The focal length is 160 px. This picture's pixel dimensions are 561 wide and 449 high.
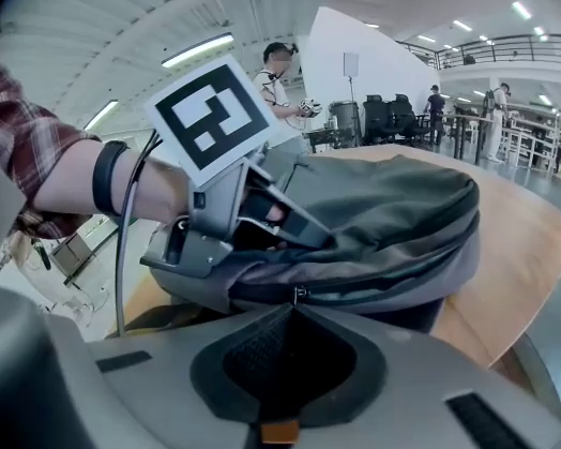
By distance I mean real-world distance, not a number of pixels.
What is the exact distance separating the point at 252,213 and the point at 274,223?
21 mm

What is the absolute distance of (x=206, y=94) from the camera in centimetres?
7.8

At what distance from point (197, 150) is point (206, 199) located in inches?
1.19

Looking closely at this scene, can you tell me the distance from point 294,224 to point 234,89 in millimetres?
108

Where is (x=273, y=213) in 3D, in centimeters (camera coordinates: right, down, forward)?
(-0.6, -0.9, 13.1)

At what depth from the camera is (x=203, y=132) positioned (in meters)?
0.083

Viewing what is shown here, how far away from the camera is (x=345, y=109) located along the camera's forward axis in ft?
8.656

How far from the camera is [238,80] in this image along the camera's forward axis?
8.0 centimetres

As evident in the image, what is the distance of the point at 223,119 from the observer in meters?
0.084

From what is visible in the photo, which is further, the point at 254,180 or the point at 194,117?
the point at 254,180

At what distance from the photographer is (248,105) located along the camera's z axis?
0.086 metres

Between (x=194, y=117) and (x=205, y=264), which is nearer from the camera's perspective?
(x=194, y=117)

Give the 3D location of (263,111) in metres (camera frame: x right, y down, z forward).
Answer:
(-0.011, -0.070, 0.090)

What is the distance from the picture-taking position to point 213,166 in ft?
0.293

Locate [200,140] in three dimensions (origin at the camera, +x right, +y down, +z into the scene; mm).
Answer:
(-47, -48, 84)

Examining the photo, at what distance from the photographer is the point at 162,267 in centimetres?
11.7

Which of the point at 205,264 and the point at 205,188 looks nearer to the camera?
the point at 205,188

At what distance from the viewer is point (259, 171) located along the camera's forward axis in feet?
0.349

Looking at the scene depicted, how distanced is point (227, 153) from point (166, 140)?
0.038 meters

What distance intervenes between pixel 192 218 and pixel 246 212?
0.135 feet
